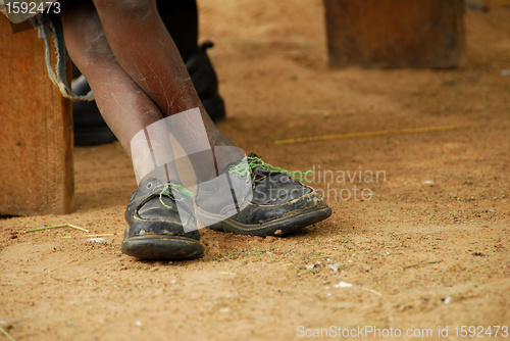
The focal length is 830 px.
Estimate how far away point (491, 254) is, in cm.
117.7
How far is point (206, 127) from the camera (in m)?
1.325
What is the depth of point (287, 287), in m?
1.113
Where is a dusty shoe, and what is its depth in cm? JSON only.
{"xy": [265, 203], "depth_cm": 128.2}
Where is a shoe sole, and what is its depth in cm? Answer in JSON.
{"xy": [268, 226], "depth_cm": 126.8}
